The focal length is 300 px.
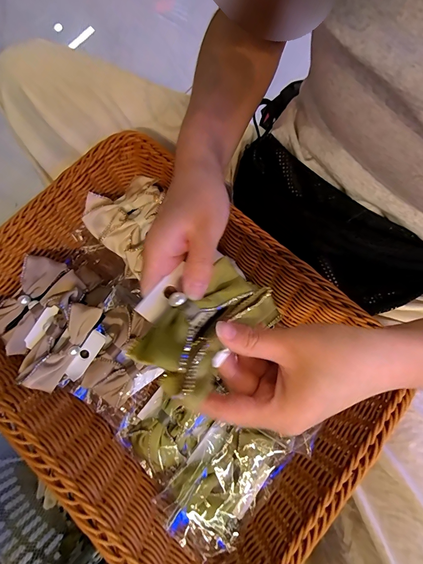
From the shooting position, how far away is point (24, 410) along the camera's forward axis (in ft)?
0.89

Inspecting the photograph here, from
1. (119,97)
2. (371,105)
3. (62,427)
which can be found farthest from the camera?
(119,97)

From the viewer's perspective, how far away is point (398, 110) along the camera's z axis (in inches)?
7.19

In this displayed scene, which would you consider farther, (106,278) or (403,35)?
(106,278)

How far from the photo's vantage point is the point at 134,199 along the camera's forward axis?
338 mm

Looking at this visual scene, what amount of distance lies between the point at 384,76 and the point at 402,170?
0.07m

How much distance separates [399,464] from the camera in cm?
25.5

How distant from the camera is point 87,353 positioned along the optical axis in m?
0.31

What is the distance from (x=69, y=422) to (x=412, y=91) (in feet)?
1.18

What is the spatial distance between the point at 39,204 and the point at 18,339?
0.14 m

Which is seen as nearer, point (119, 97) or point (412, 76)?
point (412, 76)

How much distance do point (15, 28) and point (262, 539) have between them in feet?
5.01

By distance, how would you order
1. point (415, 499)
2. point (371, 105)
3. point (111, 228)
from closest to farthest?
point (371, 105)
point (415, 499)
point (111, 228)

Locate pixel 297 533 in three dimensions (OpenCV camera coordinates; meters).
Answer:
(0.067, 0.198, 0.239)

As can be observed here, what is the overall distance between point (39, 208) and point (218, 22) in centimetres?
25.8

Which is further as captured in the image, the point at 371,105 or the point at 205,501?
the point at 205,501

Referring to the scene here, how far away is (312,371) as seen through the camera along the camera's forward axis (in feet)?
0.58

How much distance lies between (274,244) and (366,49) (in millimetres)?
163

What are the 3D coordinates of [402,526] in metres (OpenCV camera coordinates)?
(0.148, 0.189, 0.235)

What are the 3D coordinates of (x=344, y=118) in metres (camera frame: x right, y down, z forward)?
(0.096, -0.118, 0.220)

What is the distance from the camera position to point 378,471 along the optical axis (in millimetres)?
260

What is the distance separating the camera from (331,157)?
0.27 m

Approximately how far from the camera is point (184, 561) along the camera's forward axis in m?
0.27
